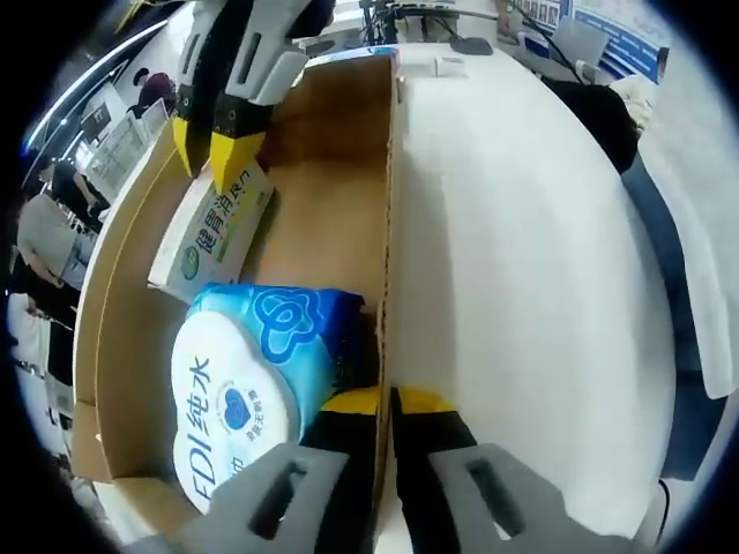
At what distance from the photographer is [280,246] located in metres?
0.170

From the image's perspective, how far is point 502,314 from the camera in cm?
13.3

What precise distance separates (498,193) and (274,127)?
7.42 inches

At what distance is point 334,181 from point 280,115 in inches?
2.93

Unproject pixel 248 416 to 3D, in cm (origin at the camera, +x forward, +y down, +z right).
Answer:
(6.8, 5.0, -4.8)

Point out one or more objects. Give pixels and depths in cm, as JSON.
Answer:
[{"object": "white-and-green carton", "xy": [213, 225], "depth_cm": 12.5}, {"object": "white table", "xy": [521, 287], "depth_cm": 13.7}, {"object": "open brown cardboard shoe box", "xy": [329, 219], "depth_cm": 17.3}, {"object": "blue-and-white wet wipes pack", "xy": [248, 371], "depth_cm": 7.5}]

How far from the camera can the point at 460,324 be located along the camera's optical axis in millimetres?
134

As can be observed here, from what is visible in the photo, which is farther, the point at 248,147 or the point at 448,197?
the point at 448,197

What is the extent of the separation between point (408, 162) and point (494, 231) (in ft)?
0.306

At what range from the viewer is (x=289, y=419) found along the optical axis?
0.224 ft

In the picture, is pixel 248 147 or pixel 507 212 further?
pixel 507 212

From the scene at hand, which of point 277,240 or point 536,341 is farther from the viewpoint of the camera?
point 277,240

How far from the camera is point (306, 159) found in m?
0.195

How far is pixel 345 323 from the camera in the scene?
0.102 m

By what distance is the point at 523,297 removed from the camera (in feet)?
0.440

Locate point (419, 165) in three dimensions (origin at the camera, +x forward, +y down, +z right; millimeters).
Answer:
(186, -94, 31)

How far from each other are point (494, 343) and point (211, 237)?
18.5cm

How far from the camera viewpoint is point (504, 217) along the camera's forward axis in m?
0.157
